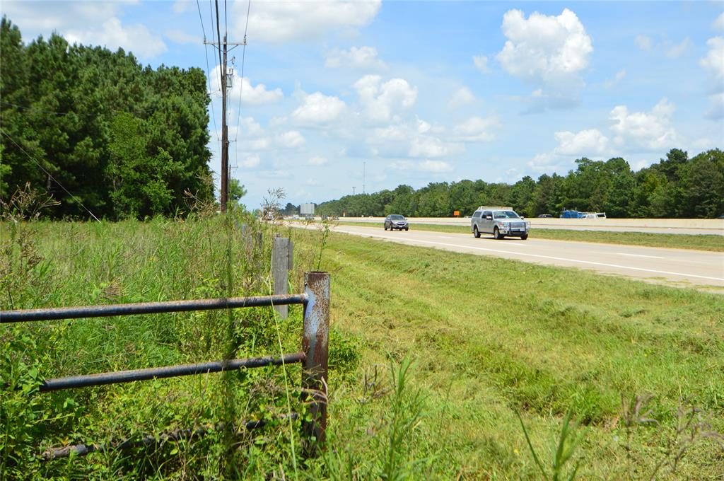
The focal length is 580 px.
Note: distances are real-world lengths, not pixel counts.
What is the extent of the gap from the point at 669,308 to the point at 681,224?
4541 centimetres

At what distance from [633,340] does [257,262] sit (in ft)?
15.7

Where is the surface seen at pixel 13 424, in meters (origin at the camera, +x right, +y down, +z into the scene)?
(-1.79, 0.94, 2.99)

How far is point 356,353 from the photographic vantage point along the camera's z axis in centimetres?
593

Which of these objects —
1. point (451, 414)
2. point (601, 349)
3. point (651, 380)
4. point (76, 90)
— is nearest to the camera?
point (451, 414)

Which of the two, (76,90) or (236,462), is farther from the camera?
(76,90)

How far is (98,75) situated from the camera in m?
57.3

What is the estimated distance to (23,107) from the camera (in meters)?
34.7

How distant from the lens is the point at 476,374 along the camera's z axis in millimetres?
6207

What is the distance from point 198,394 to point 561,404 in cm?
330

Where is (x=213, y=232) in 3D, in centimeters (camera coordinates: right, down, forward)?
(-211, -12, 828)

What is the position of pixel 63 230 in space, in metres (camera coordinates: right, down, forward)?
(-5.11, -0.18, 9.97)

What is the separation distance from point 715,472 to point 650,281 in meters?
9.99

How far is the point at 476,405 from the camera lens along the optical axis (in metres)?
5.07

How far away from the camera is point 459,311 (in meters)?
9.71

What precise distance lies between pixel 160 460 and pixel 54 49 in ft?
141

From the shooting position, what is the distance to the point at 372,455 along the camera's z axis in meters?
3.16

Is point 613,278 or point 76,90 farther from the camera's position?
point 76,90

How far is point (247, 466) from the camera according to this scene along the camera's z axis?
10.9 feet

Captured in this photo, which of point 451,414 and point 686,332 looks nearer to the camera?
point 451,414

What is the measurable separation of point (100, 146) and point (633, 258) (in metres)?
37.1

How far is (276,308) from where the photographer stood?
630cm

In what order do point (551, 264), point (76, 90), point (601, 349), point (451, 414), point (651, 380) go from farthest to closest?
point (76, 90) > point (551, 264) > point (601, 349) > point (651, 380) > point (451, 414)
